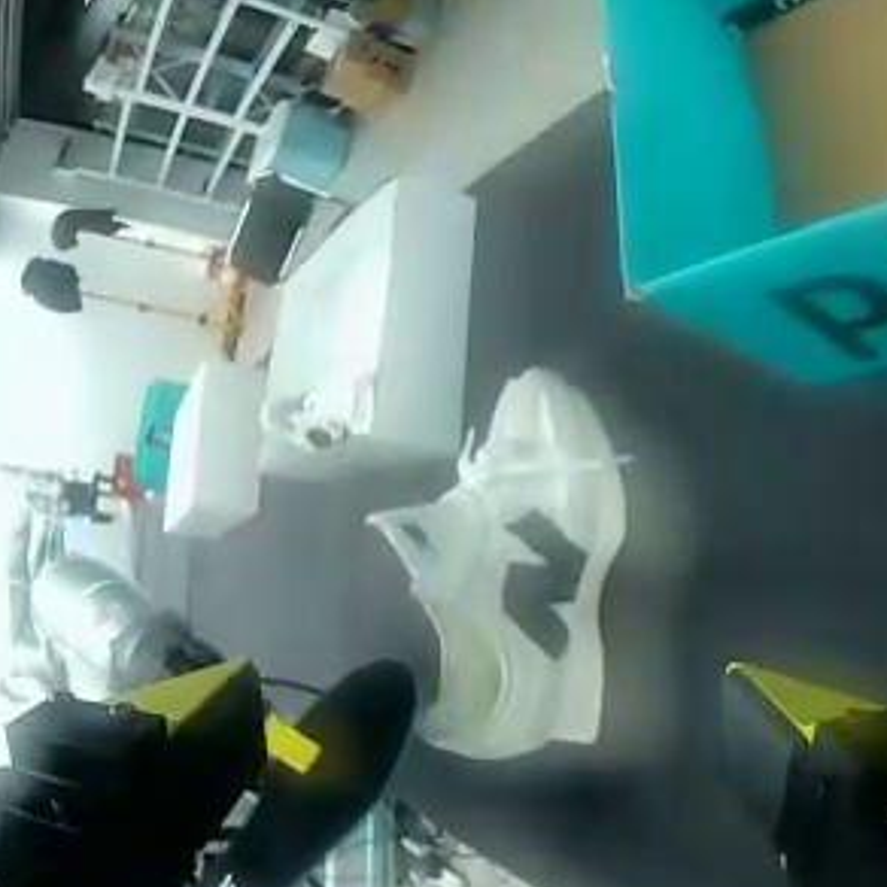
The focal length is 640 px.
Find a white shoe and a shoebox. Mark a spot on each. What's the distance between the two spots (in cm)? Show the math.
White shoe: pixel (508, 557), depth ≈ 41.7 cm
Shoebox: pixel (867, 162), depth ≈ 31.1 cm
Gap in the image plane ≈ 32.3 cm
Depth gap = 41.7 - 31.1 = 10.6 cm
Distance = √(gap in the image plane² + depth gap²) = √(32.3² + 10.6²) = 34.0 cm
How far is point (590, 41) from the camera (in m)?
1.804
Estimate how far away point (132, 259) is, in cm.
413.4
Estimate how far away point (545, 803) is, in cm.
45.8
